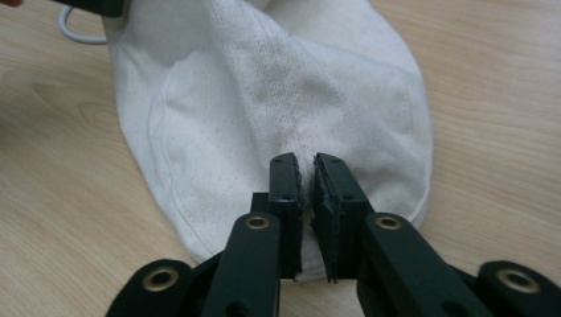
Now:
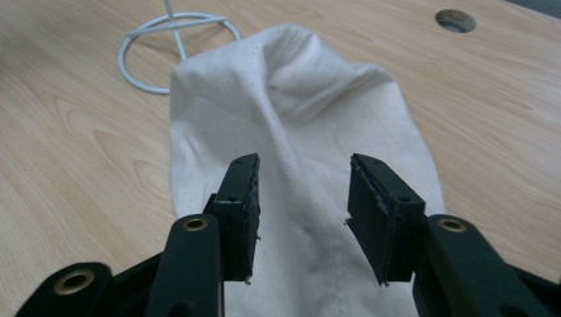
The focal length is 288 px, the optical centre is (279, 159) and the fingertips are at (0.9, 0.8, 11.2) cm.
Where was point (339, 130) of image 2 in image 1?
[294, 27]
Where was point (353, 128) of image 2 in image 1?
[309, 23]
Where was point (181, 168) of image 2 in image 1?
[124, 86]
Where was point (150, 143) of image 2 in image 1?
[94, 85]
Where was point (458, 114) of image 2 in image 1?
[424, 9]
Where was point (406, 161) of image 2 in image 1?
[371, 41]
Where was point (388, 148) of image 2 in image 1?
[349, 32]
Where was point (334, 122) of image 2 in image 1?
[287, 20]
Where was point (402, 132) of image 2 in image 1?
[362, 14]
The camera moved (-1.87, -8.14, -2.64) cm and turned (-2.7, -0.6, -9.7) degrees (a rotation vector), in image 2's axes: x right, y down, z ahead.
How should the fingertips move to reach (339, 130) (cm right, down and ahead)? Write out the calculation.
In image 1: (294, 27)
Lens distortion: small
Without the rotation = (294, 27) rotated by (2.7, 0.6, 9.7) degrees = (321, 15)
Disparity in y = 15 − 130 = -115 px
Pixels from centre = 15 − 159 = -144 px
Depth = (focal length × move down − pixels from centre × move ahead) / disparity = (288 × (-8.14) − (-144) × (-2.64)) / (-115) = (-2344.32 − 380.16) / (-115) = -2724.48 / (-115) = 23.7 cm
Right of the camera = (x − centre x) × depth / focal length = (339 − 279) × 23.7 / 288 = 4.9 cm
Down from the camera = (y − centre y) × depth / focal length = (130 − 159) × 23.7 / 288 = -2.4 cm
Offset = (right, down, depth) − fingertips = (4.9, -2.4, 23.7) − (0.9, 0.8, 11.2) = (4.0, -3.2, 12.5) cm
Would closing now pinch that exact spot? no
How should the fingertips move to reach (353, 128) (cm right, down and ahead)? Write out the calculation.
In image 1: (309, 23)
Lens distortion: small
Without the rotation = (309, 23) rotated by (2.7, 0.6, 9.7) degrees = (337, 13)
Disparity in y = 13 − 128 = -115 px
Pixels from centre = 13 − 159 = -146 px
Depth = (focal length × move down − pixels from centre × move ahead) / disparity = (288 × (-8.14) − (-146) × (-2.64)) / (-115) = (-2344.32 − 385.44) / (-115) = -2729.76 / (-115) = 23.7 cm
Right of the camera = (x − centre x) × depth / focal length = (353 − 279) × 23.7 / 288 = 6.1 cm
Down from the camera = (y − centre y) × depth / focal length = (128 − 159) × 23.7 / 288 = -2.6 cm
Offset = (right, down, depth) − fingertips = (6.1, -2.6, 23.7) − (0.9, 0.8, 11.2) = (5.2, -3.4, 12.5) cm
Would closing now pinch that exact spot? no
